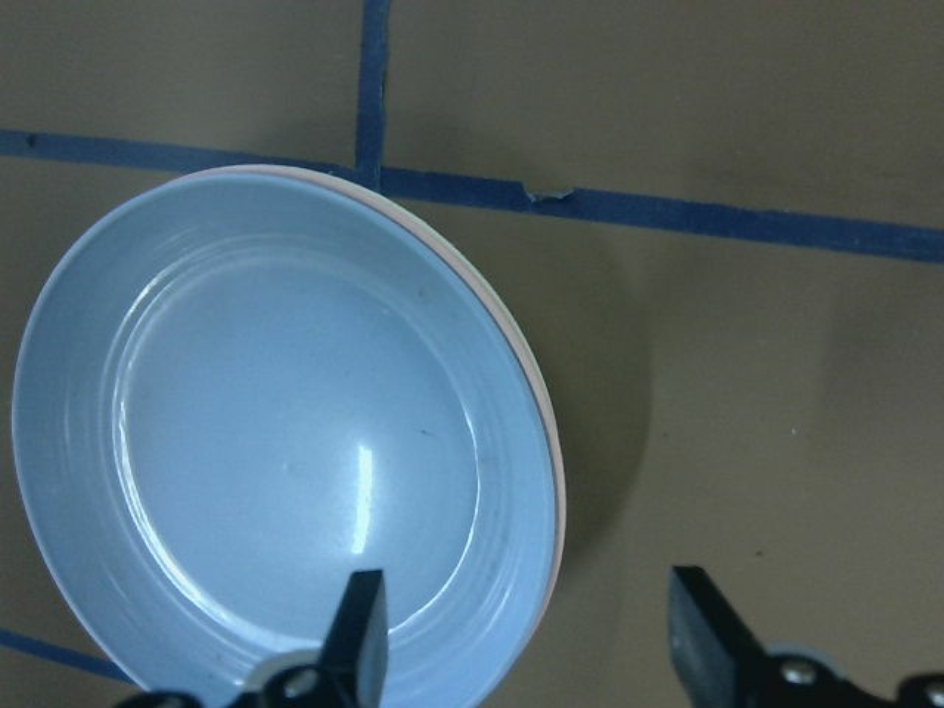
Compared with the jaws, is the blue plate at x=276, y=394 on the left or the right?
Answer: Left, I think.
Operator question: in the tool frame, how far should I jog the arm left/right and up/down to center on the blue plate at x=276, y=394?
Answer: Move 8.7 centimeters left and 3.1 centimeters up.
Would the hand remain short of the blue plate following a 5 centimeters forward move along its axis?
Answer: Yep.
